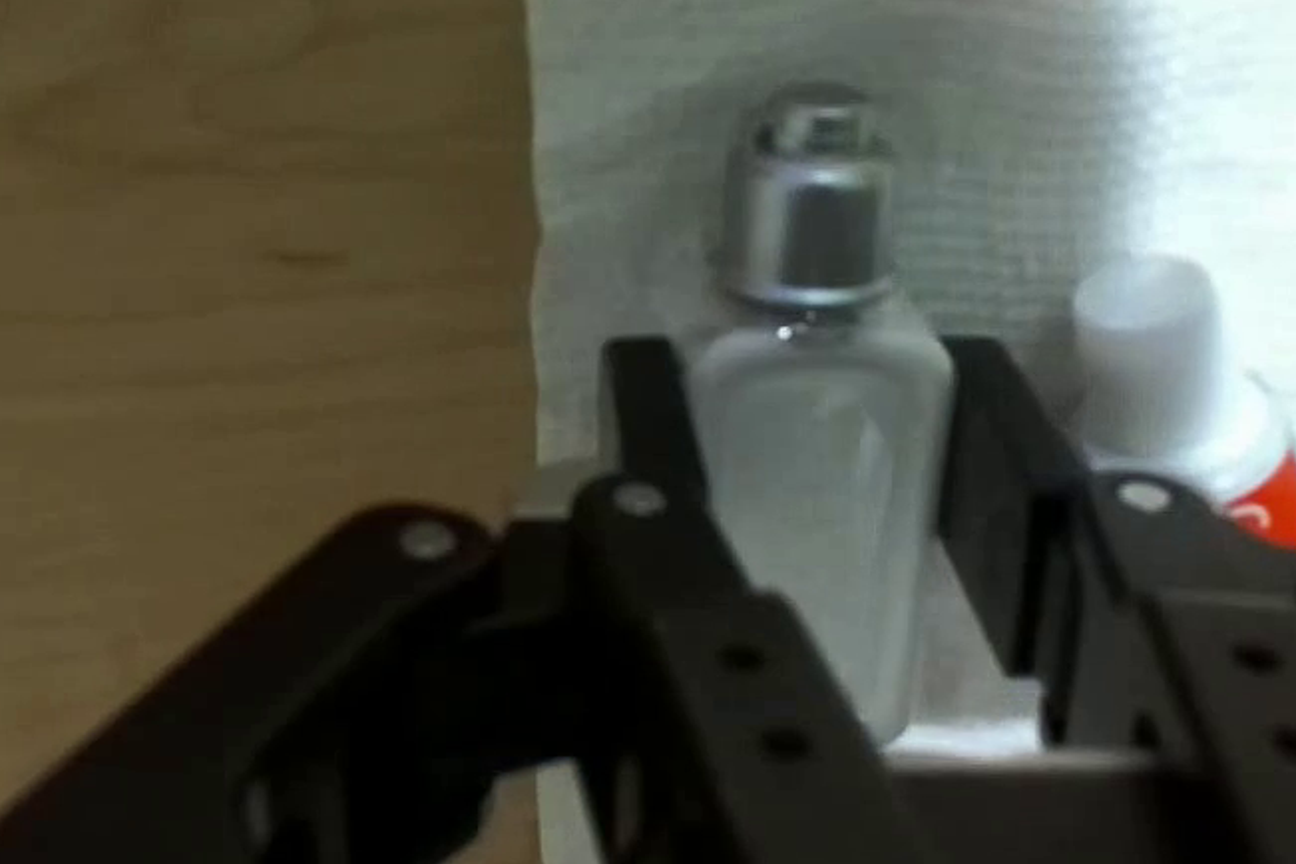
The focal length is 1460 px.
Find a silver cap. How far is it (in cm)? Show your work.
Position in the image: (811, 172)
Edge pixels: (806, 84), (806, 311)
Size in the image = 311 − 84 = 227 px
Real size ≈ 2.6 cm
Depth = focal length × real size / size in the image = 1460 × 2.6 / 227 = 16.7 cm
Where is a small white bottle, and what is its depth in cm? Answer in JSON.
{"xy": [821, 377], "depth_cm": 15.7}
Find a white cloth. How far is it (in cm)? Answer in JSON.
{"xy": [1245, 118], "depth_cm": 17.2}
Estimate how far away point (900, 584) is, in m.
0.168
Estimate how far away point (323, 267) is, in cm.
17.4
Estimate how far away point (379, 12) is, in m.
0.160
